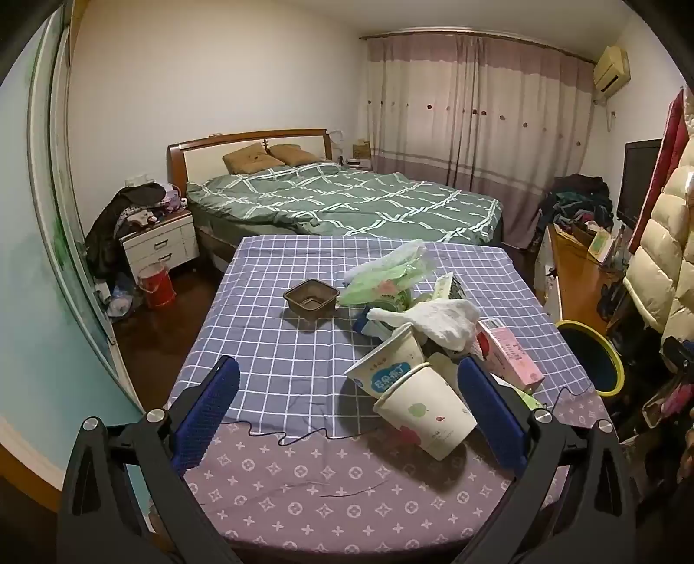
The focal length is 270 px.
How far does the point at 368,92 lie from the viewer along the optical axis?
116.88 inches

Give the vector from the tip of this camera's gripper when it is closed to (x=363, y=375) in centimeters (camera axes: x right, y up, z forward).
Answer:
(1.8, -5.2, 12.1)

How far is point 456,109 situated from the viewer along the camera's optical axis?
96.31 inches

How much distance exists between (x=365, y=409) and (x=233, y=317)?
0.849 ft

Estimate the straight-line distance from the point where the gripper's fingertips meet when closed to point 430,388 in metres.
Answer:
0.141

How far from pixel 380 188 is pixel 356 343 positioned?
1845 mm

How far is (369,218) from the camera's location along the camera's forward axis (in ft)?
4.381

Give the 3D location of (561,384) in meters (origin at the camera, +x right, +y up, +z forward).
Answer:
(0.329, -0.148, 0.286)

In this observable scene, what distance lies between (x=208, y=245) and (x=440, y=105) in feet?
9.710

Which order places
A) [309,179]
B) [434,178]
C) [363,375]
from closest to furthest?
[363,375] < [309,179] < [434,178]

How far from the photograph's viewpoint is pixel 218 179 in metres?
1.942

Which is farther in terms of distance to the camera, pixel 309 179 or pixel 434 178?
pixel 434 178

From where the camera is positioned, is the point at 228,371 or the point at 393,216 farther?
the point at 393,216

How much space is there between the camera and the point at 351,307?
1.422 ft

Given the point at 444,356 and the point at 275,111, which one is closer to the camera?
the point at 444,356

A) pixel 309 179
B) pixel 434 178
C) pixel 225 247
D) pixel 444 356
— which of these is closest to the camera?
pixel 444 356

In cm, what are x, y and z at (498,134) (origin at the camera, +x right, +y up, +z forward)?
(172.8, 171.2, 229.0)

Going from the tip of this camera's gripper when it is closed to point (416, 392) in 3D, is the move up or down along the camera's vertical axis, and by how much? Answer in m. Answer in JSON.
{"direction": "down", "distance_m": 0.063}

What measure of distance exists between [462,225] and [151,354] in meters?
1.900

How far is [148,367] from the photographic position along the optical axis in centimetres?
113.9

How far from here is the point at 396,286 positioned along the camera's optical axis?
1.106ft

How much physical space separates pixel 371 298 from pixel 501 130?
3106 mm

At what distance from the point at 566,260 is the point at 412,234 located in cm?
95.3

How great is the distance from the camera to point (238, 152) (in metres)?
2.084

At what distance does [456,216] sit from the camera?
1479mm

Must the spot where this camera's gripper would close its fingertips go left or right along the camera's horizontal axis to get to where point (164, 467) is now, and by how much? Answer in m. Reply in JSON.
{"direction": "left", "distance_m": 0.044}

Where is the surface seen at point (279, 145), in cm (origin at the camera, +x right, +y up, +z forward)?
(-67.7, 145.5, 242.2)
